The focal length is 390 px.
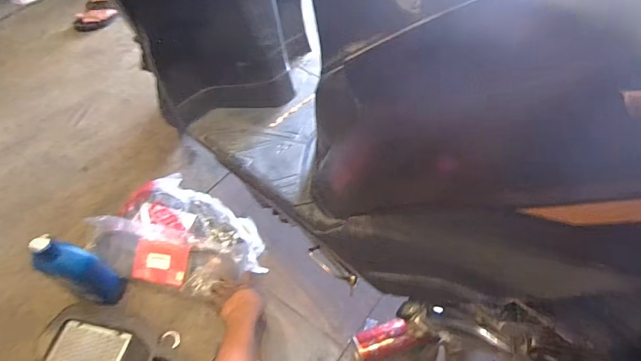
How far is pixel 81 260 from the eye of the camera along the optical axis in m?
0.80

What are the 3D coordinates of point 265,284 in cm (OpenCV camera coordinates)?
(-12.9, 24.3, 88.2)

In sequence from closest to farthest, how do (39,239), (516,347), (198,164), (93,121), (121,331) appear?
(516,347) < (39,239) < (121,331) < (198,164) < (93,121)

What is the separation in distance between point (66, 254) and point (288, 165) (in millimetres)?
499

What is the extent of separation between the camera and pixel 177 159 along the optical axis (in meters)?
1.17

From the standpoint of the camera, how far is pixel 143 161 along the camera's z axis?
121.9cm

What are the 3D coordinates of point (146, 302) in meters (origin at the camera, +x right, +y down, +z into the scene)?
(-0.393, 0.277, 0.854)

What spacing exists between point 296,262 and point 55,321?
1.761ft

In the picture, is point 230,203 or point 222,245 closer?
point 222,245

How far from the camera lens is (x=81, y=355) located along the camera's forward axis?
0.77 metres

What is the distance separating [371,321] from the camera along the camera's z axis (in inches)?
32.83

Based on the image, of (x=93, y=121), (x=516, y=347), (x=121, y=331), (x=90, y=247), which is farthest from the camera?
(x=93, y=121)

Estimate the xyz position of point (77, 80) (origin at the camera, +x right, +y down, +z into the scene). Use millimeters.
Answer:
(-892, -364, 1429)

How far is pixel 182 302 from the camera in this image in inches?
33.80

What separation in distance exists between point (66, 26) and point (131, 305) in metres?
1.84

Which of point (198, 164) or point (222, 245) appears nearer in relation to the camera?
point (222, 245)

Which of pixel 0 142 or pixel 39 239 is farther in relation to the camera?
pixel 0 142

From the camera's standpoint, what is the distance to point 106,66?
1.50 metres

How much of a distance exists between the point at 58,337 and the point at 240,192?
0.52 metres

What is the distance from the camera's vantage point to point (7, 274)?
3.144 feet

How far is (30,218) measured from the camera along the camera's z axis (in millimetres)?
1047

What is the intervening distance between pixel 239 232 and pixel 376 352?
1.402 feet

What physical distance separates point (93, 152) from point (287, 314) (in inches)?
32.48
